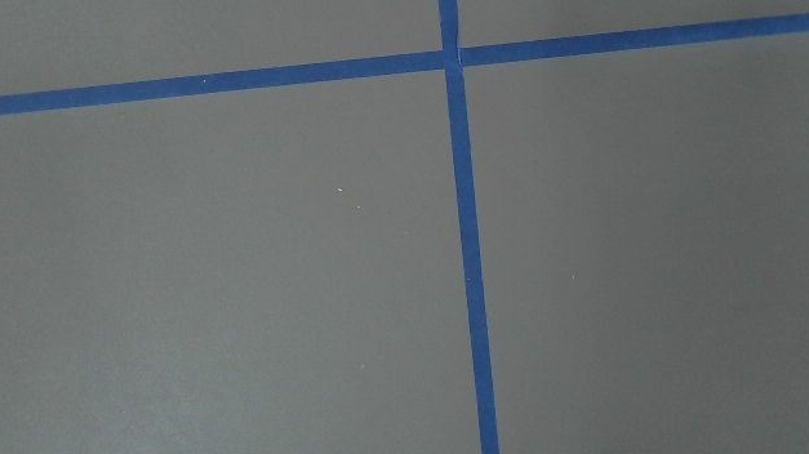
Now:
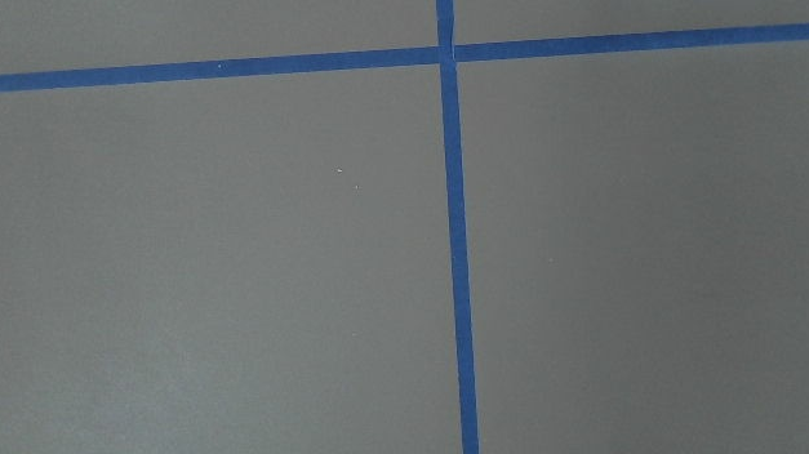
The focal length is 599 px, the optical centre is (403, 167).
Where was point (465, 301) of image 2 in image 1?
[481, 323]
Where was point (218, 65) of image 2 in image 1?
[205, 79]
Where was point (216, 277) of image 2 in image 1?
[212, 308]
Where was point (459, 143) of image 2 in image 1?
[469, 154]
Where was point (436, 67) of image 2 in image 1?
[442, 73]
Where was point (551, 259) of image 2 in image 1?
[573, 276]
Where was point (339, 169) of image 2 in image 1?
[341, 187]
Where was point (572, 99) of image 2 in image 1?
[589, 102]
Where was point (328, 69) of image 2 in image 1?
[324, 79]
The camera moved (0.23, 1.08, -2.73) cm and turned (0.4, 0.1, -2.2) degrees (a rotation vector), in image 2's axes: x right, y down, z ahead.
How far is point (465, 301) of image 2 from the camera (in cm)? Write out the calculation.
Match in image 1: (481, 323)
Lens distortion: small
Corrected for the turn = (481, 323) rotated by (-0.4, -0.1, 2.2) degrees = (474, 330)
Disparity in y = 330 - 301 = 29 px
Pixels from centre = 330 - 167 = 163 px
Depth = (focal length * move down - pixels from centre * move ahead) / disparity = (599 * 1.08 - 163 * (-2.73)) / 29 = (646.92 - (-444.99)) / 29 = 1091.91 / 29 = 37.7 cm
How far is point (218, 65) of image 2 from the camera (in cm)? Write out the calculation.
Match in image 1: (205, 79)
Lens distortion: small
Corrected for the turn = (205, 79) rotated by (-0.4, -0.1, 2.2) degrees = (207, 76)
Disparity in x = 207 - 218 = -11 px
Pixels from centre = 207 - 403 = -196 px
Depth = (focal length * move right - pixels from centre * move ahead) / disparity = (599 * 0.23 - (-196) * (-2.73)) / (-11) = (137.77 - 535.08) / (-11) = -397.31 / (-11) = 36.1 cm
